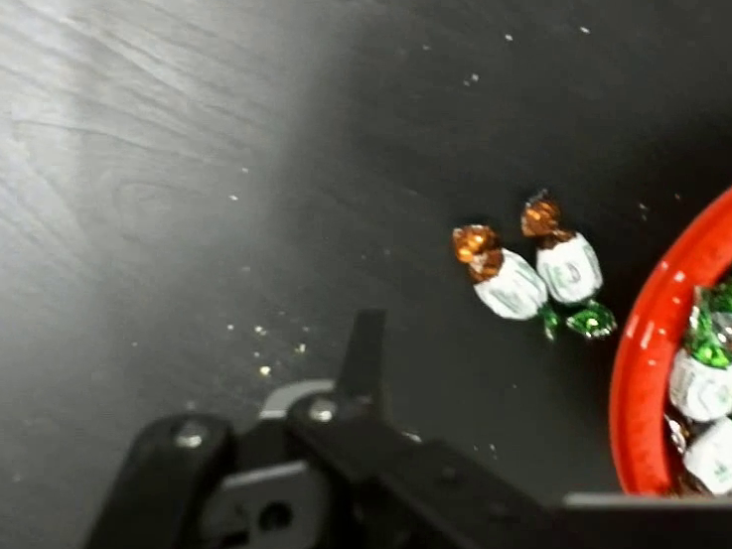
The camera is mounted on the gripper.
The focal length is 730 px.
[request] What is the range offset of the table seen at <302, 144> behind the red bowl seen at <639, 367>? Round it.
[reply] Roughly 3 cm.
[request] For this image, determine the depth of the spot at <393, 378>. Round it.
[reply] Roughly 28 cm.
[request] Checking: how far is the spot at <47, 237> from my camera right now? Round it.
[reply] Roughly 27 cm.
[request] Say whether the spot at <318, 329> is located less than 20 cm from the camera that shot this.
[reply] No.
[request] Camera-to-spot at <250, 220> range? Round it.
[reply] Roughly 26 cm.
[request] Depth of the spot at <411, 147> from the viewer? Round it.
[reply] Roughly 26 cm.
